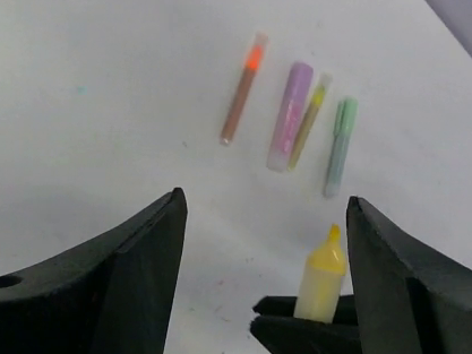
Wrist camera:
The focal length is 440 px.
Q1. To put the green pen at x=348, y=106 at the image centre by turning the camera, should the camera turn left or right?
A1. right

Q2. After a left-right mirror of this image, would the yellow pen at x=325, y=78 sit in the right or left half?
A2. left

Q3. Pulling the yellow pen at x=325, y=78 toward the side edge of the photo it's farthest from: right or left?
A3. left

Q4. If the photo were mistakenly rotated 180 degrees and then flipped left-to-right, which side of centre would the green pen at x=348, y=106 be on, right or left?
A4. right

